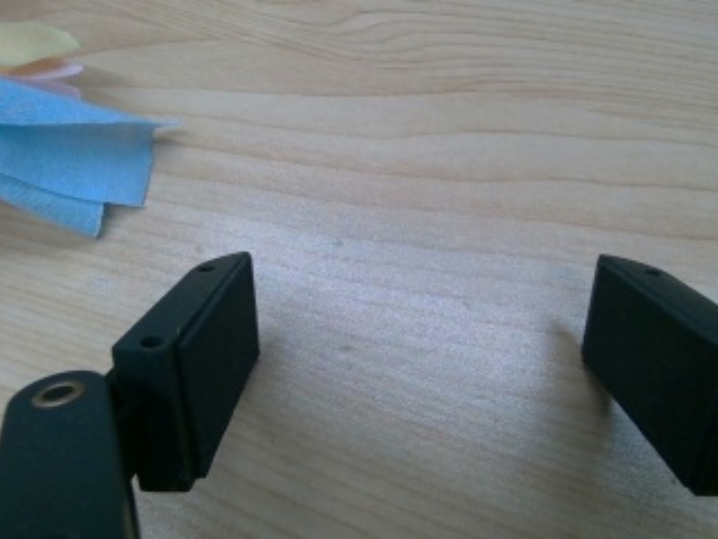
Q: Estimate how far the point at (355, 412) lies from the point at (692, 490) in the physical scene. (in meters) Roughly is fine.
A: About 0.06 meters
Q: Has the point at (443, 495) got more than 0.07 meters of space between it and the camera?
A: Yes
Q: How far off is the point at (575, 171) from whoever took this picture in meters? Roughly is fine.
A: About 0.12 meters
